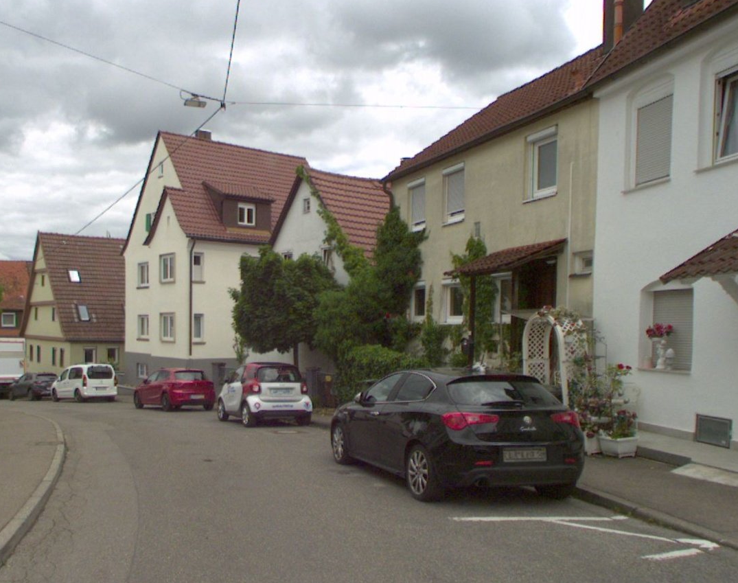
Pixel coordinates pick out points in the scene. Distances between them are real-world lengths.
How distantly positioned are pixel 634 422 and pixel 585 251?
319cm

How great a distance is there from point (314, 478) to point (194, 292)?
23374 millimetres

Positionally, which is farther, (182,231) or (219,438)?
(182,231)

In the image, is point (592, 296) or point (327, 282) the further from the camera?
point (327, 282)

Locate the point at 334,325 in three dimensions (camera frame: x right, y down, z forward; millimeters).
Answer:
(-1087, 907, 18393)

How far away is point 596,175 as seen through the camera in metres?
13.0

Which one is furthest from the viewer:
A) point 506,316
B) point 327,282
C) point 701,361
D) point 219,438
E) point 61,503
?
point 327,282

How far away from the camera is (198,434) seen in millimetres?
13131

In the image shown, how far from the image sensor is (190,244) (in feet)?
99.2

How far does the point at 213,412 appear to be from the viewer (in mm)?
19849

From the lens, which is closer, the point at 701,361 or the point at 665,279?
the point at 665,279

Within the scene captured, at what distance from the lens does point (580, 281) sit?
13.2 metres

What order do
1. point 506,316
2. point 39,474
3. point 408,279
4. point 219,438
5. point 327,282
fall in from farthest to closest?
point 327,282
point 408,279
point 506,316
point 219,438
point 39,474

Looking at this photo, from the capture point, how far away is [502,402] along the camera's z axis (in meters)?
7.25

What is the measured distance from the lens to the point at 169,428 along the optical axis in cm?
1442

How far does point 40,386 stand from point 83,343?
6.62 meters

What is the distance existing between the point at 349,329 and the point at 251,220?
20112 millimetres

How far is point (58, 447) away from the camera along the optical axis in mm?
10258

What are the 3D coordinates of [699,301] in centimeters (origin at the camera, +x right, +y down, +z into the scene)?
(456, 20, 1073)

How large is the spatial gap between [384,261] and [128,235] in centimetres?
2254

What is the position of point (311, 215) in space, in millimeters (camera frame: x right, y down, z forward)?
(-2304, -2694, 24617)

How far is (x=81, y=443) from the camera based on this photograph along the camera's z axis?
1186 centimetres

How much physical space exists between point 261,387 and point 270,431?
1633 millimetres
